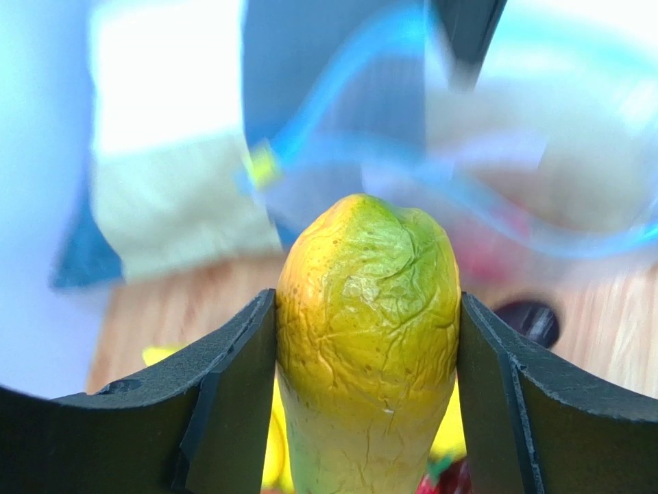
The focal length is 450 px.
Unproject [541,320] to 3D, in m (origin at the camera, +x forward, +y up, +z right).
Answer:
(0.280, -0.049, 0.140)

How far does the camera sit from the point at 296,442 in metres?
0.14

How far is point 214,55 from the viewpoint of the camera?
0.41m

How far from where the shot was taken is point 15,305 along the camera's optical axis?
52.0cm

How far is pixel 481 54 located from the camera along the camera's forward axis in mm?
187

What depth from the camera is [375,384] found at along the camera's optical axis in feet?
0.40

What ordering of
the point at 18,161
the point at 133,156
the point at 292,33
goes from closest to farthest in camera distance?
the point at 292,33
the point at 133,156
the point at 18,161

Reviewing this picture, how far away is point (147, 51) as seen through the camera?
441 millimetres

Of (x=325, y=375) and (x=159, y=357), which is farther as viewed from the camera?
(x=159, y=357)

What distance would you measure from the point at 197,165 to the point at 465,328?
0.36 metres

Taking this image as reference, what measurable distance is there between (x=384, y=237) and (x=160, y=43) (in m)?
0.40

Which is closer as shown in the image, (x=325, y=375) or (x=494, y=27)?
(x=325, y=375)

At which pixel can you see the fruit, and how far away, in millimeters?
[368, 329], 122 millimeters

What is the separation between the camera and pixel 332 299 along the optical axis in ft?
0.41

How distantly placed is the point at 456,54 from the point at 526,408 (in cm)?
16.2

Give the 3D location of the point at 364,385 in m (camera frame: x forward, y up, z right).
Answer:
(0.123, -0.039, 0.010)

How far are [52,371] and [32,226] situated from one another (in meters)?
0.18

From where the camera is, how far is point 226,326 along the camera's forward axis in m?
0.11
